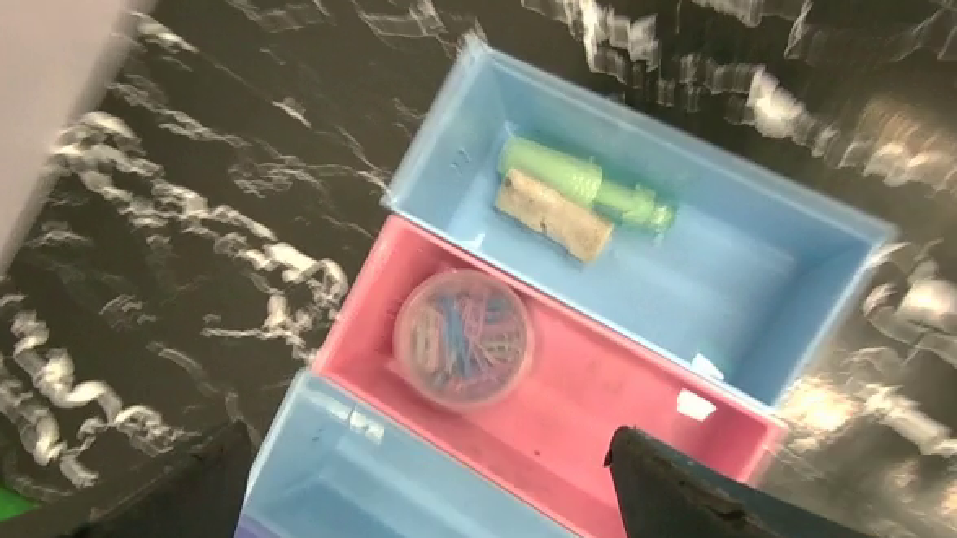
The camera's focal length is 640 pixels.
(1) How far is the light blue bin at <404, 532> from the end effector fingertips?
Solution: 19.9 cm
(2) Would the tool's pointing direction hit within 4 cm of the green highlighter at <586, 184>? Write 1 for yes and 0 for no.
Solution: 0
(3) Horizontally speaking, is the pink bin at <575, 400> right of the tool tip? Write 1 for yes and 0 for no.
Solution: 1
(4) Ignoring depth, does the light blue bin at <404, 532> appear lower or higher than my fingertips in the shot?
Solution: lower
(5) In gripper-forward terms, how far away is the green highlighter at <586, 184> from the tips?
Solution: 16.9 cm
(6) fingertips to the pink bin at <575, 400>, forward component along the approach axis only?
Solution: 10.2 cm
